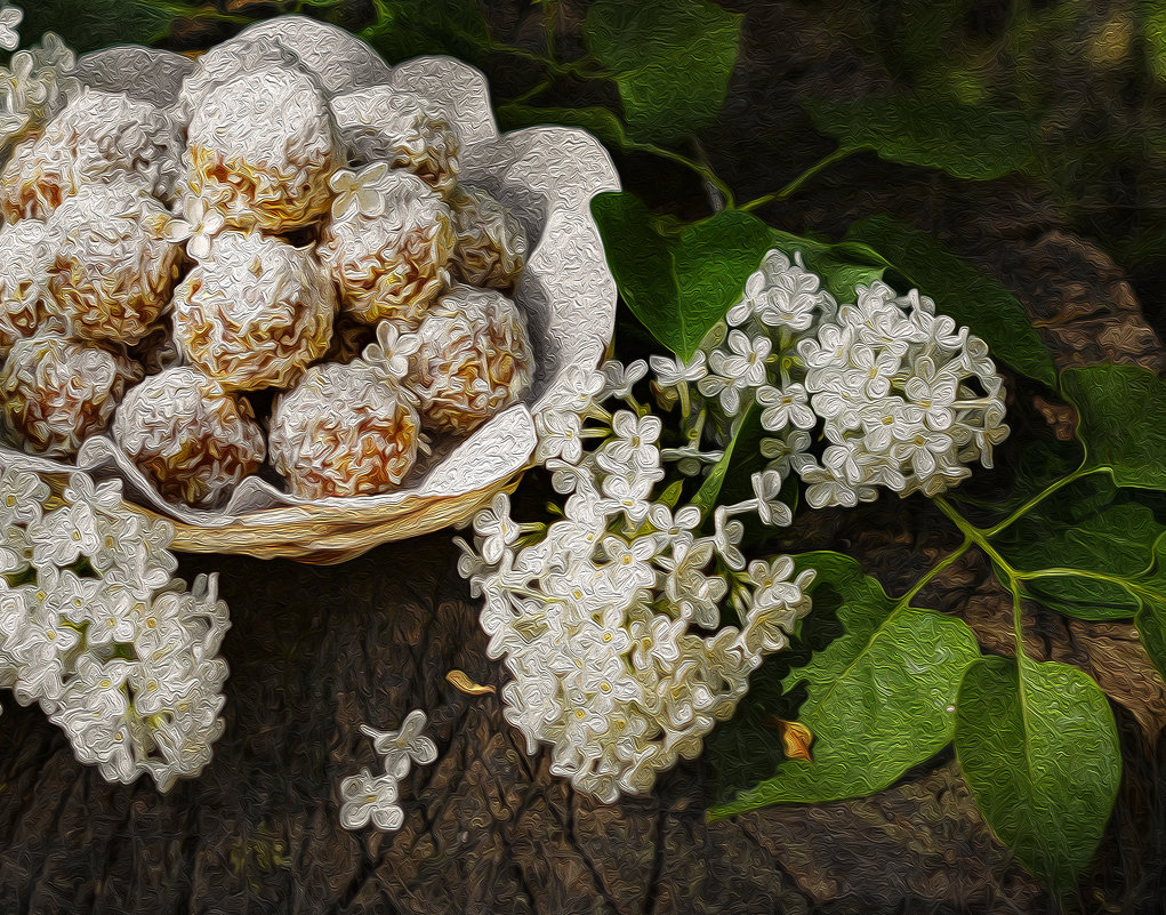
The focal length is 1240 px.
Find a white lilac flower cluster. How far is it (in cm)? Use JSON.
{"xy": [622, 604], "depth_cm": 27.6}
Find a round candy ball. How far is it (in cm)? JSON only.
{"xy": [263, 151], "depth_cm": 27.8}
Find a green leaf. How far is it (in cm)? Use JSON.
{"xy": [869, 692], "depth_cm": 29.7}
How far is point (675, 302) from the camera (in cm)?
30.1
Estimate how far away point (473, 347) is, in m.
0.29
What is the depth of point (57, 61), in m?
0.32
